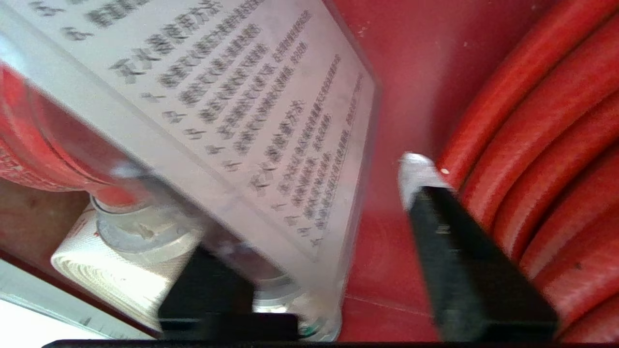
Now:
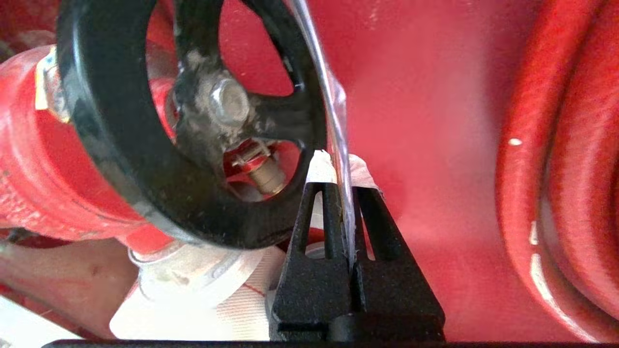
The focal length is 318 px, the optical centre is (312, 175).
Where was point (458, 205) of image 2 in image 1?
[391, 194]
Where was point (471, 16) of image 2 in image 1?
[437, 61]
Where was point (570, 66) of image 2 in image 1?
[492, 132]
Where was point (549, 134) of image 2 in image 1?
[467, 172]
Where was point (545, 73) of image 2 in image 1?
[476, 132]
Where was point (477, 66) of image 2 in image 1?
[432, 99]
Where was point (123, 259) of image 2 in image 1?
[64, 196]
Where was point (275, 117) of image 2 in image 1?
moved
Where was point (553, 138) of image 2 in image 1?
[470, 176]
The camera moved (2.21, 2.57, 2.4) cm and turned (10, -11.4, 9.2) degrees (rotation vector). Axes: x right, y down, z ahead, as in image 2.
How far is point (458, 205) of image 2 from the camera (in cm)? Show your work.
Same point in image 1: (391, 194)
Lens distortion: small
Corrected for the turn = (391, 194) rotated by (-10, 11.4, -9.2) degrees = (472, 235)
Parallax in y = 235 - 205 = 30 px
Pixels from centre = 235 - 175 = 60 px
Depth = (focal length * move down - pixels from centre * move ahead) / parallax = (318 * 2.57 - 60 * 2.4) / 30 = (817.26 - 144) / 30 = 673.26 / 30 = 22.4 cm
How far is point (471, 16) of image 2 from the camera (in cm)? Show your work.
Same point in image 1: (437, 61)
Lens distortion: small
Corrected for the turn = (437, 61) rotated by (-10, 11.4, -9.2) degrees = (491, 88)
Parallax in y = 88 - 16 = 72 px
Pixels from centre = 88 - 175 = -87 px
Depth = (focal length * move down - pixels from centre * move ahead) / parallax = (318 * 2.57 - (-87) * 2.4) / 72 = (817.26 - (-208.8)) / 72 = 1026.06 / 72 = 14.3 cm
